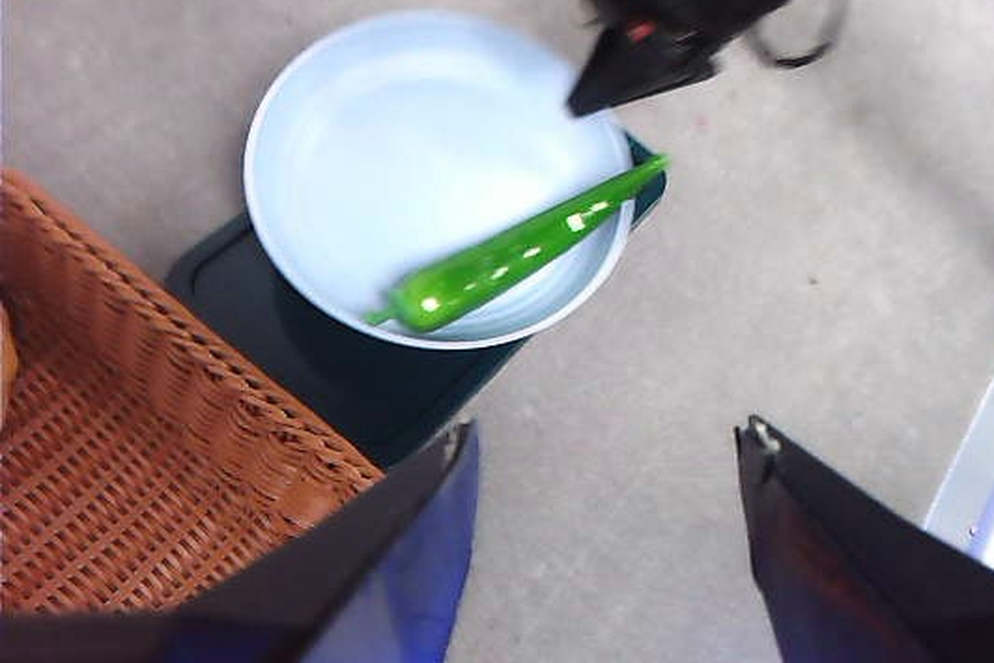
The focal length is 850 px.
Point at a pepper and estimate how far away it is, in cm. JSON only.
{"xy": [514, 253], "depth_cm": 46.8}
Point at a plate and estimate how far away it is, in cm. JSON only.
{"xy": [395, 127], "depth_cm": 51.5}
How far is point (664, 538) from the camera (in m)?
0.45
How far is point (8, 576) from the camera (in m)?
0.37
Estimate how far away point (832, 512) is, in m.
0.10
